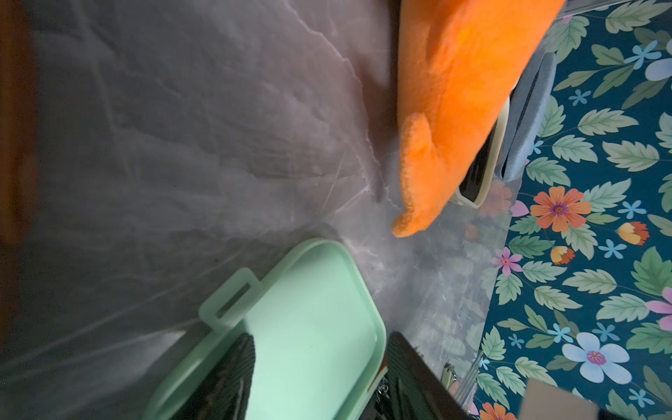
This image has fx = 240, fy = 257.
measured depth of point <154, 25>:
0.060 m
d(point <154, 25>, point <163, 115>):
0.021 m
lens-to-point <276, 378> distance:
0.109 m
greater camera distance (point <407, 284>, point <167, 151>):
Point <407, 284>
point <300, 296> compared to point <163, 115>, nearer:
Point <163, 115>
